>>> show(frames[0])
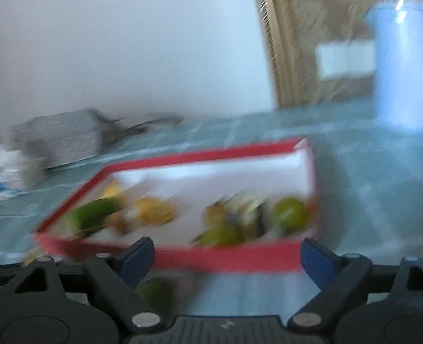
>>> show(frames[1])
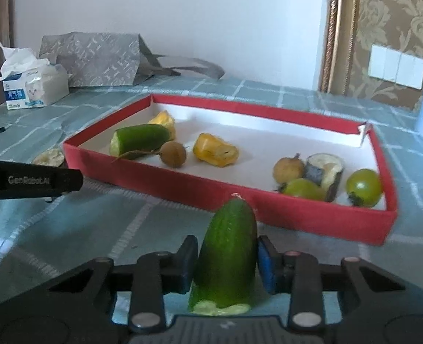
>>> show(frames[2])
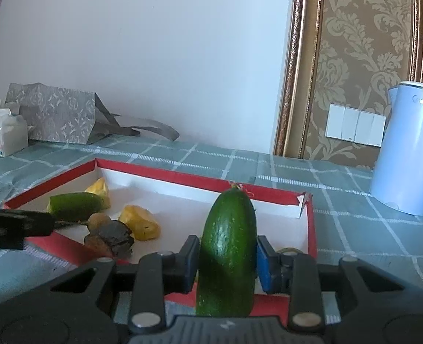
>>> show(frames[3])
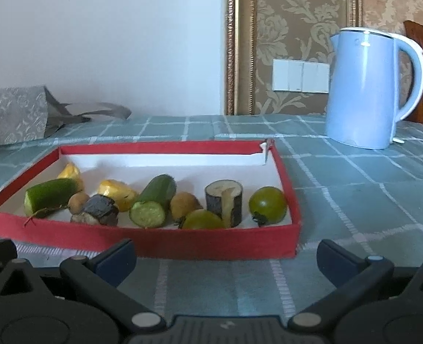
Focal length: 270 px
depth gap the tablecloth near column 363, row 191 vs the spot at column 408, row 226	7 cm.
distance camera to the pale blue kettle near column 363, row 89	44 cm.
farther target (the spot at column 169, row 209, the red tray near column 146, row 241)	The spot at column 169, row 209.
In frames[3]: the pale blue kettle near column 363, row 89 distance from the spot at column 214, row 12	49 cm.
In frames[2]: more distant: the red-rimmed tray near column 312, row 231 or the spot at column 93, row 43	The spot at column 93, row 43.
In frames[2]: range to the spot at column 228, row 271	12 cm.
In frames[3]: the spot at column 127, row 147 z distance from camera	38 cm.
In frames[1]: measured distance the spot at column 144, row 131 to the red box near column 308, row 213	19 cm.
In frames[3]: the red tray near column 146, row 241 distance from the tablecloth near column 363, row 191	27 cm.
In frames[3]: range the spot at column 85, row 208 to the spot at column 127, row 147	17 cm.
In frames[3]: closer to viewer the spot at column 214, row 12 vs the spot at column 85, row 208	The spot at column 85, row 208.
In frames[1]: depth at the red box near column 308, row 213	19 cm.
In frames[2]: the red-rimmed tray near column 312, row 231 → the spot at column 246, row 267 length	16 cm.
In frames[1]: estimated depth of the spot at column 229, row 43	75 cm.
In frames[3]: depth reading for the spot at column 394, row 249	21 cm.
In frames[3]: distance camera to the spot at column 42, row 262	20 cm.
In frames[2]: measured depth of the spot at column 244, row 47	73 cm.
